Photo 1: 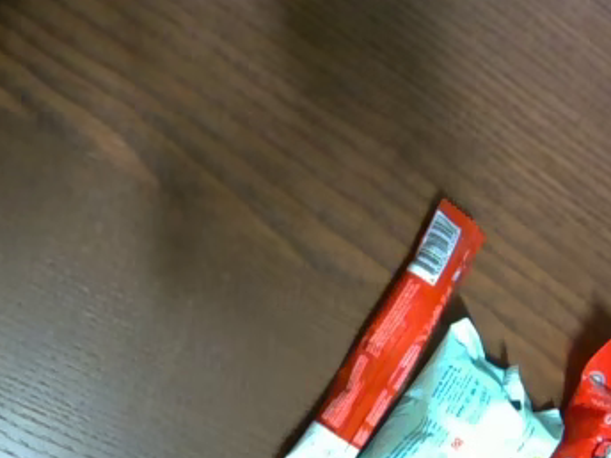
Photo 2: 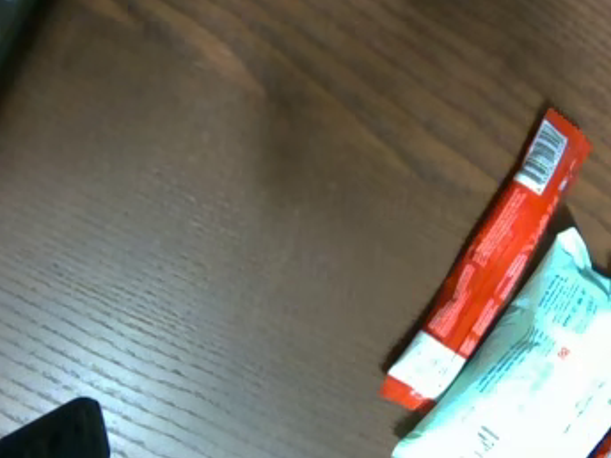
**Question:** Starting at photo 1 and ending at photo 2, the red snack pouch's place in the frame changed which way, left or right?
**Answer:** Right

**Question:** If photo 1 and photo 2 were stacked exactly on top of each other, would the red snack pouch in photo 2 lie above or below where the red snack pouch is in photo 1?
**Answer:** Above

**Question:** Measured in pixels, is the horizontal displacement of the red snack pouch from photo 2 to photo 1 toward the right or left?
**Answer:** Left

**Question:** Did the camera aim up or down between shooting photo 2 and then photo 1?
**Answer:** Up

